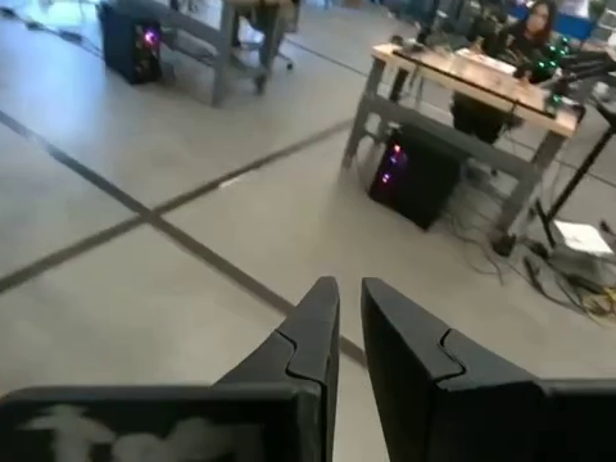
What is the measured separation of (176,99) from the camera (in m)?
3.236

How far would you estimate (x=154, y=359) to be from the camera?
1.519m

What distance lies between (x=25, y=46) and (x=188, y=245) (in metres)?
2.688

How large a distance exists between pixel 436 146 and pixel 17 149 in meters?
2.360

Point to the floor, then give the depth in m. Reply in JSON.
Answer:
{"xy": [104, 193], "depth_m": 2.195}

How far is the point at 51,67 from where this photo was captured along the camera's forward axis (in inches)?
126.06

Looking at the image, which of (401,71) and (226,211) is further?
(401,71)

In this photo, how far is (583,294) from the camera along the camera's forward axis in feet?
8.192

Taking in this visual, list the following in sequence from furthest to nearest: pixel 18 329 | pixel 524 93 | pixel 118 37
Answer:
pixel 118 37
pixel 524 93
pixel 18 329

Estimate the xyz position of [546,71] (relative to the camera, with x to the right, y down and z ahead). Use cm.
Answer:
(156.9, -105.2, 267.7)

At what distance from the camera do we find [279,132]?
3.190 meters

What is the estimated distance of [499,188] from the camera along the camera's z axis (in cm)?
281.2

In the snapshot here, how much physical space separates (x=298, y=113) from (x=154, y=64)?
46.47 inches

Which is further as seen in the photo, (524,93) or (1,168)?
(524,93)

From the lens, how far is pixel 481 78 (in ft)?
8.106

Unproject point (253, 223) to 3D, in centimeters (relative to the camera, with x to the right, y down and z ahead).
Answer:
(-29.3, -3.8, 227.1)

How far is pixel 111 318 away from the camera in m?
1.615

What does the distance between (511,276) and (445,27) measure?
172.5 centimetres
